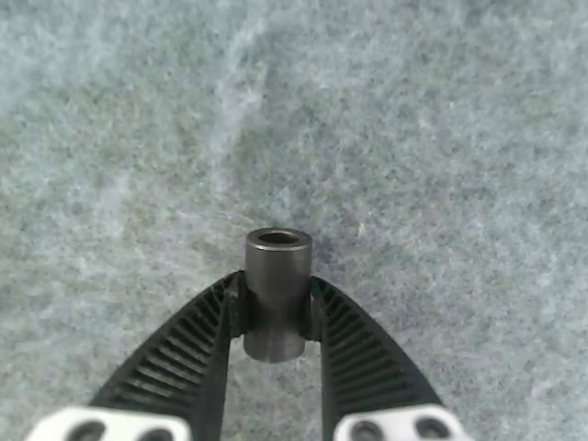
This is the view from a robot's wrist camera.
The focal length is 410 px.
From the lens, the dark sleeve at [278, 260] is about 110 millimetres away.
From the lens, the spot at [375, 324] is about 103 millimetres away.
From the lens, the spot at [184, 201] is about 130 millimetres away.
